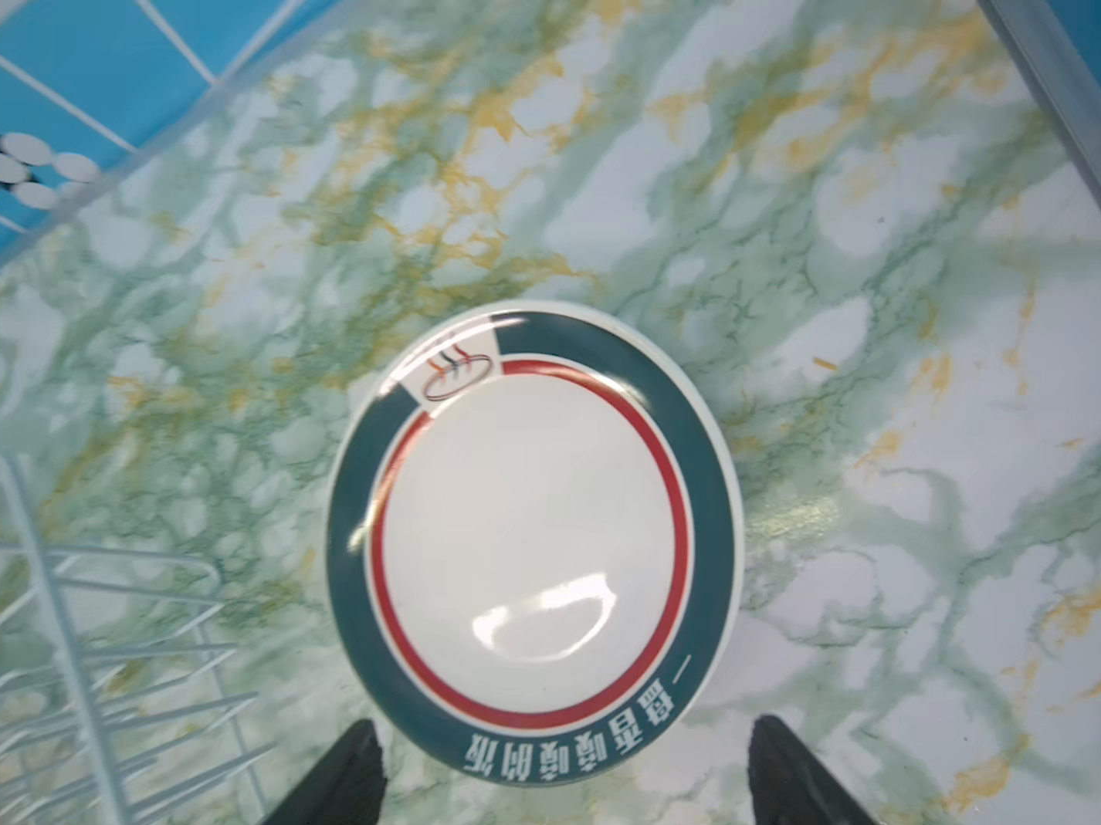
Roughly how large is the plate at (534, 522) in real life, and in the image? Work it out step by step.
Actual span ≈ 17.9 cm
Opposite edges: (326, 543), (742, 543)
Span in the image = 742 - 326 = 416 px
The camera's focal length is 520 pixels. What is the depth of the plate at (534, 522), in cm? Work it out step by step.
Distance from the camera = focal length * actual span / span in the image = 520 * 17.9 / 416 = 22.4 cm
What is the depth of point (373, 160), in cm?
29.1
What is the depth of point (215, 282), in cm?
31.6
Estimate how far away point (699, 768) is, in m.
0.216
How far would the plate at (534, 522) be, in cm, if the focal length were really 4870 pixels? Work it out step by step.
Distance from the camera = focal length * actual span / span in the image = 4870 * 17.9 / 416 = 209.6 cm
